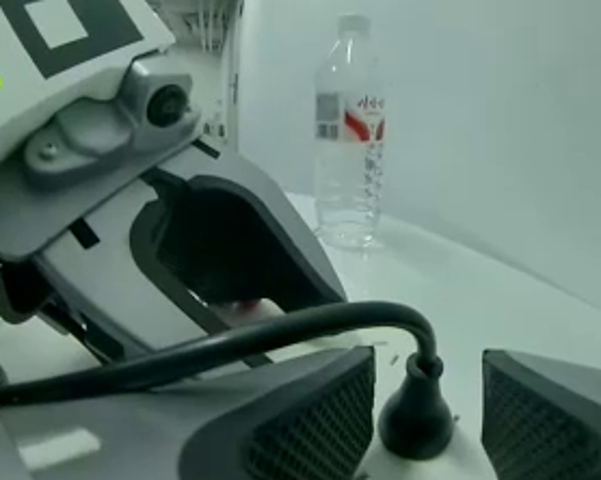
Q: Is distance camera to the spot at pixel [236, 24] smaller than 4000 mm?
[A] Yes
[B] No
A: A
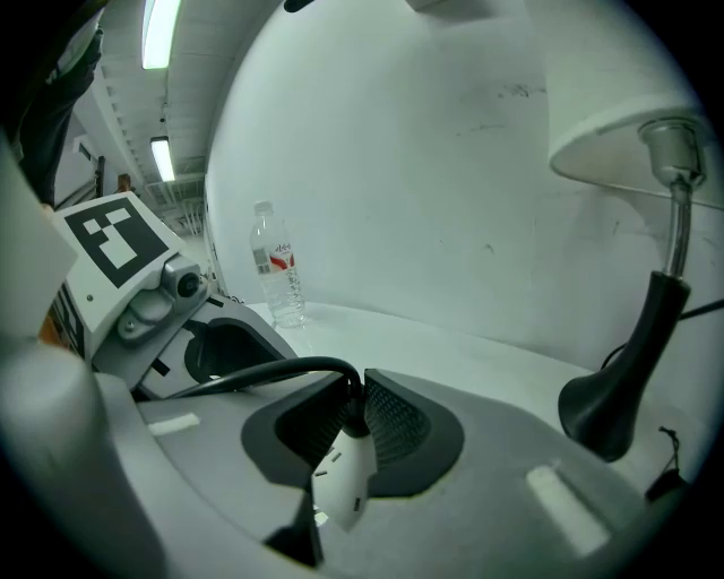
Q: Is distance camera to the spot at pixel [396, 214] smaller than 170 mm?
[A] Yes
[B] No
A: B
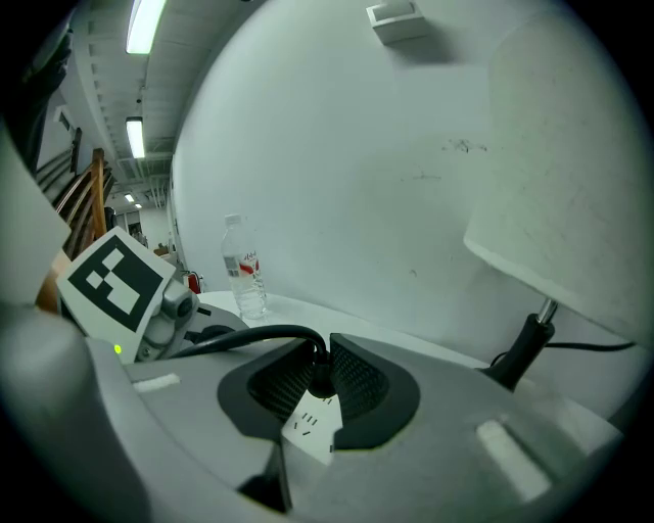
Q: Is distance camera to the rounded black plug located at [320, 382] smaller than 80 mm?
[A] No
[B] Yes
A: A
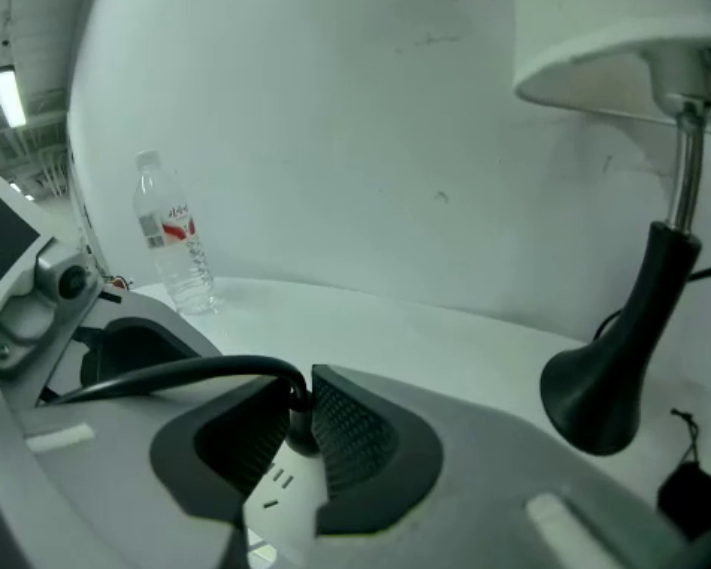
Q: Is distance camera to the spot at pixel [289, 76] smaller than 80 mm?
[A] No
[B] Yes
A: A
